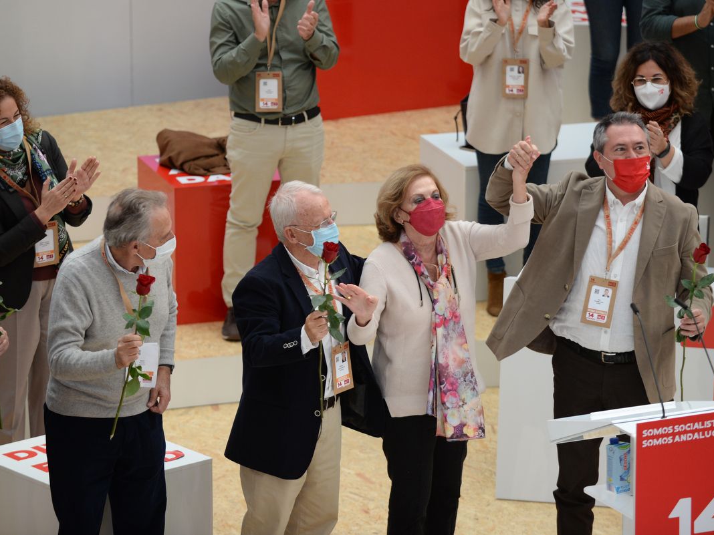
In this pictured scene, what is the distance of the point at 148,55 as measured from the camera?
19.0m

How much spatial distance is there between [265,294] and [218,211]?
17.6 ft

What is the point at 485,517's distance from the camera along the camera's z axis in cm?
951

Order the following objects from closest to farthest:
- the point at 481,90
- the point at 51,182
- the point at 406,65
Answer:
the point at 51,182 < the point at 481,90 < the point at 406,65

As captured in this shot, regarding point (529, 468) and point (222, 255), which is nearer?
point (529, 468)

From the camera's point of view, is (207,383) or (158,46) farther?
(158,46)

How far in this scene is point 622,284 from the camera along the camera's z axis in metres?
7.07

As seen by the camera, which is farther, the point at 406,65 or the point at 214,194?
the point at 406,65

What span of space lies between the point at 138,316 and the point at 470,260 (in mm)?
1484

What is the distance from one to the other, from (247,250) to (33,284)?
3165 millimetres

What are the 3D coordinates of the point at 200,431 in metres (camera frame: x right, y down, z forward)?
(-0.80, 0.84, 11.01)

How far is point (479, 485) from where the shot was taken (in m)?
10.1

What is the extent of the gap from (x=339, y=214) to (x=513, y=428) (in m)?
5.80

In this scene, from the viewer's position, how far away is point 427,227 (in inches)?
269

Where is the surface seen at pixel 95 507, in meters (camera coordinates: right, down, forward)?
(-0.80, 0.73, 6.60)

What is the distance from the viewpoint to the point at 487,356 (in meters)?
12.1

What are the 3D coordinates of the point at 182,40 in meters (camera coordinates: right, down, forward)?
(-1.54, -2.01, 19.17)

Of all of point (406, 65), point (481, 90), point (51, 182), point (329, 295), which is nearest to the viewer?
point (329, 295)

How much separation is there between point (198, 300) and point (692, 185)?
3921 mm

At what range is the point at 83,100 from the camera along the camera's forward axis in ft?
60.7

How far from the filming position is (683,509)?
18.2 ft

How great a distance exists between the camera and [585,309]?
23.3ft

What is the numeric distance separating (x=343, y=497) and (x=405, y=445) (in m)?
2.88
